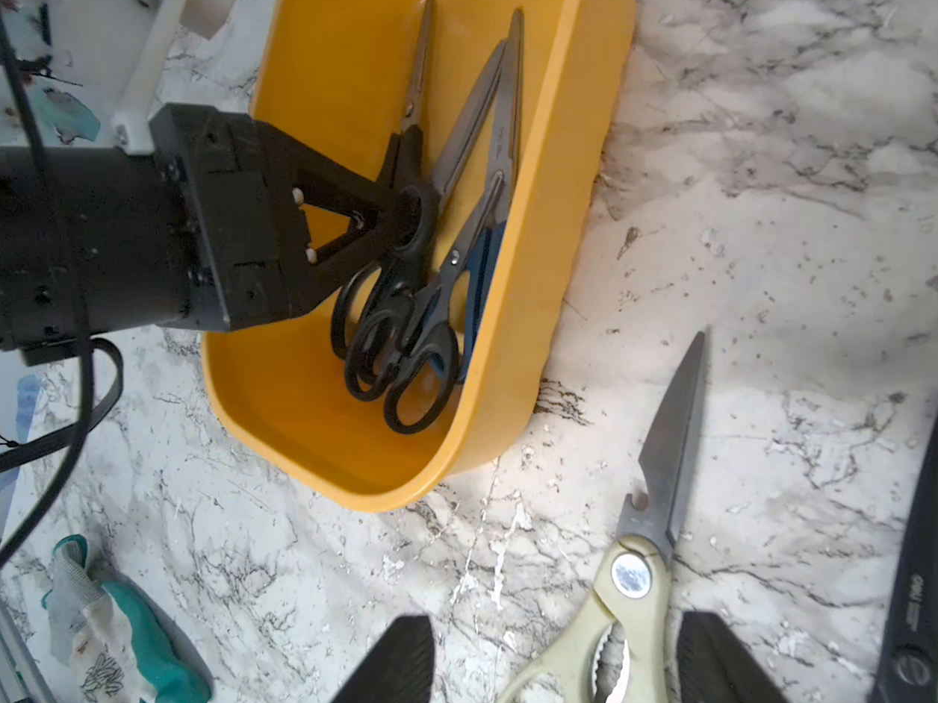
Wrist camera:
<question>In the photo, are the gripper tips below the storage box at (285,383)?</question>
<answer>Yes.</answer>
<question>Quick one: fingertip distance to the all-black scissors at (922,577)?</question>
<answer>13 cm.</answer>
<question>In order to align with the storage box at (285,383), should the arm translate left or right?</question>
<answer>Left.</answer>
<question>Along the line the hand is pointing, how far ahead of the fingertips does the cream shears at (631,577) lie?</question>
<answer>7 cm.</answer>
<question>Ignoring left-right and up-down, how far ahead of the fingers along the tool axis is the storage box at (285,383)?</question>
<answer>14 cm.</answer>
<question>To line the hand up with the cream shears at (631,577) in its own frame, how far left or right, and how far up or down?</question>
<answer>Right by 3 cm, then down by 6 cm.</answer>
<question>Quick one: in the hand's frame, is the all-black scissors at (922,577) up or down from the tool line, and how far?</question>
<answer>Down by 3 cm.</answer>
